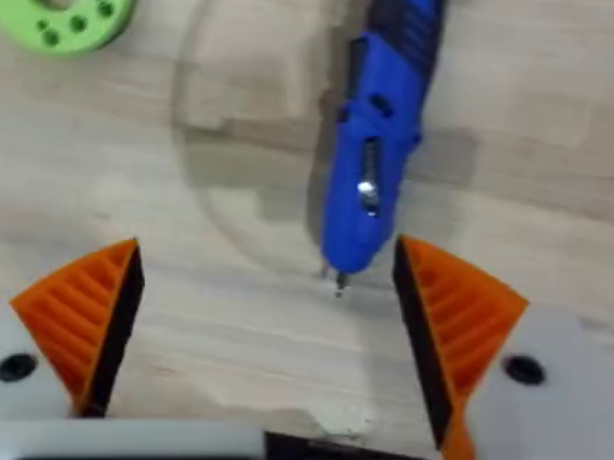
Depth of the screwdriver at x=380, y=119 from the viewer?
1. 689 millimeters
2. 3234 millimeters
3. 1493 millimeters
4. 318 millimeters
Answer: 4
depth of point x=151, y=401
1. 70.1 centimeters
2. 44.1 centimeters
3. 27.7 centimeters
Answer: 2
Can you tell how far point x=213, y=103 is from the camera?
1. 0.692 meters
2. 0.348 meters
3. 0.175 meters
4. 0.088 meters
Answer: 2
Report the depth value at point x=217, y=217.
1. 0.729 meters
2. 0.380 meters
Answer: 2
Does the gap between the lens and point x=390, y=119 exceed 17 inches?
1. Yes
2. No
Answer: 2
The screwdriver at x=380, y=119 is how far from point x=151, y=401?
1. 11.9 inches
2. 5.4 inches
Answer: 1
